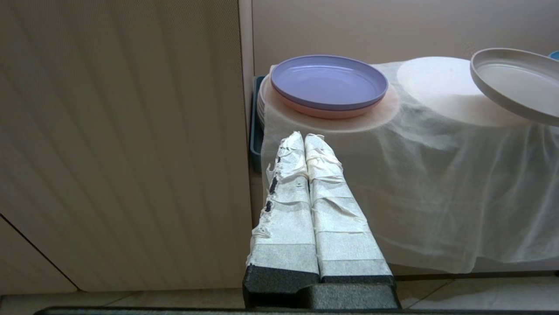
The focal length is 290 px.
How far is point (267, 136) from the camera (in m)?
0.421
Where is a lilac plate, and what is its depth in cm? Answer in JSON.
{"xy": [326, 82], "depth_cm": 50.3}
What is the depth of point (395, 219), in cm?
45.1
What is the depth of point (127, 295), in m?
0.660
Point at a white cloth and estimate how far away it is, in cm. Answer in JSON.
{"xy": [451, 178], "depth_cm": 44.7}
